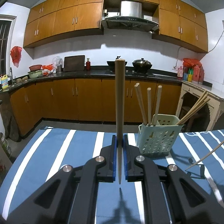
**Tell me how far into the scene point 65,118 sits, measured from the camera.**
Roughly 165.6 centimeters from the viewpoint.

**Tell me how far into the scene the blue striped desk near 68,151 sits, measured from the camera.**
Roughly 35.1 centimeters from the viewpoint.

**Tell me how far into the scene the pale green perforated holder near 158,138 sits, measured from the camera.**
Roughly 29.0 centimeters from the viewpoint.

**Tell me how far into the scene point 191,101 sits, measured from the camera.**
Roughly 137.4 centimeters from the viewpoint.

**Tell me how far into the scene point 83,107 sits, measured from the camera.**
Roughly 155.2 centimeters from the viewpoint.

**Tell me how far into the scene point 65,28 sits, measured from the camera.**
Roughly 118.5 centimeters from the viewpoint.

